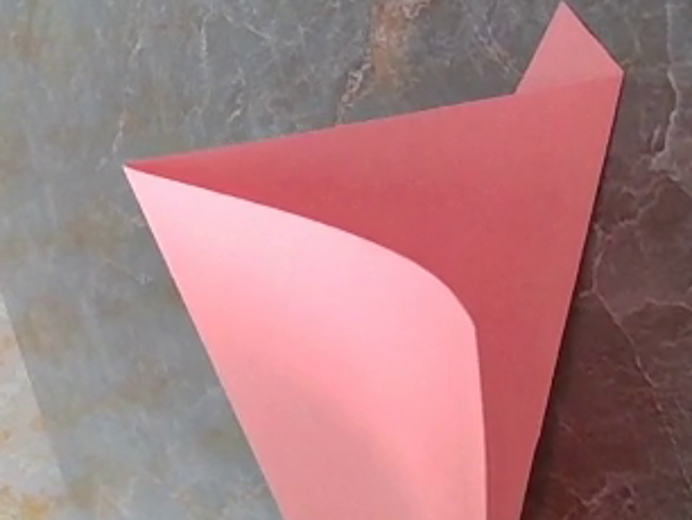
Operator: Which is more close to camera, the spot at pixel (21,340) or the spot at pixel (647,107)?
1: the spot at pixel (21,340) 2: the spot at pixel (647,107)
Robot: 2
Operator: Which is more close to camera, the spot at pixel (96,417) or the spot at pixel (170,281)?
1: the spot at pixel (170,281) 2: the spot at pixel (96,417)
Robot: 1
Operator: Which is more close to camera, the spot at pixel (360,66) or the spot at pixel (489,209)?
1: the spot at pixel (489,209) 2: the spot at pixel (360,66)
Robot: 1
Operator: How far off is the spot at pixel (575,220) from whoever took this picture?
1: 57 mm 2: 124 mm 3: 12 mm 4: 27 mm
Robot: 2
